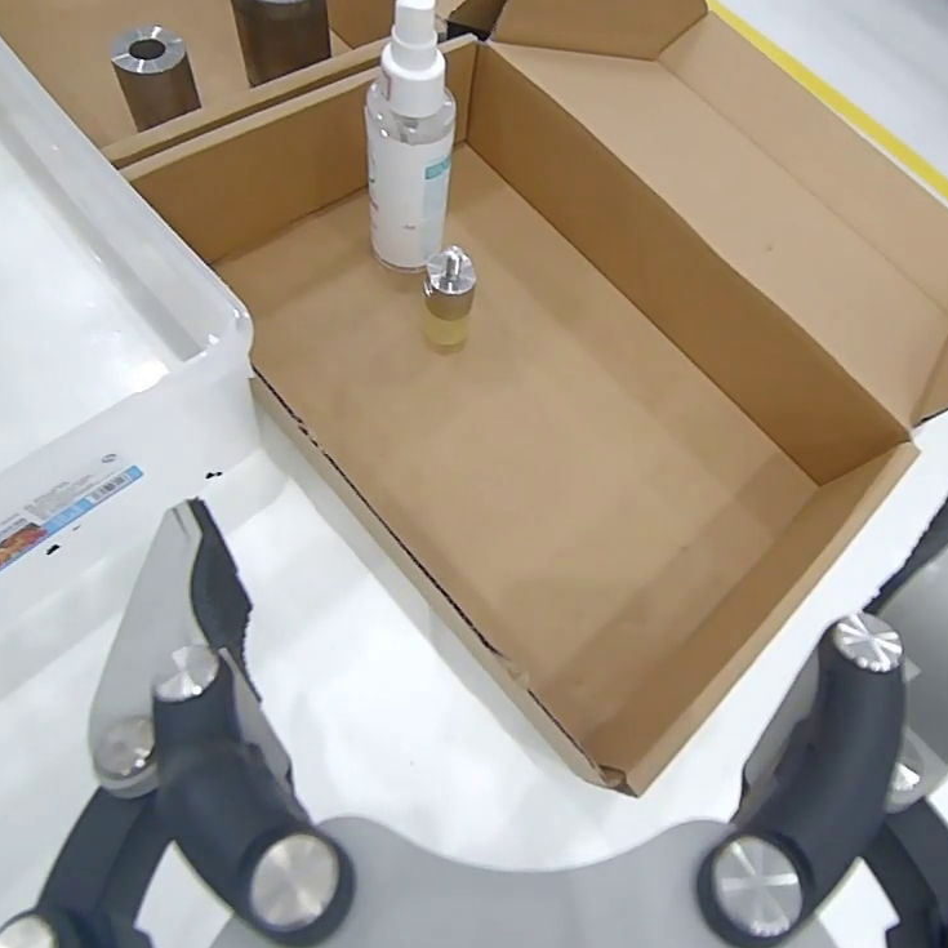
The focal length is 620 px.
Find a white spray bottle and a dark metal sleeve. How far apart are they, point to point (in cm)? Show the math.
White spray bottle: pixel (408, 154), depth ≈ 28.2 cm
Dark metal sleeve: pixel (277, 12), depth ≈ 32.6 cm
Gap across the image ≈ 13.4 cm
Depth gap = 32.6 − 28.2 = 4.4 cm
Distance = √(gap across the image² + depth gap²) = √(13.4² + 4.4²) = 14.1 cm
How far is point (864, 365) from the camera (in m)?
0.324
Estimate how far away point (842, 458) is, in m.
0.336
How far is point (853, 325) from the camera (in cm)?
34.7
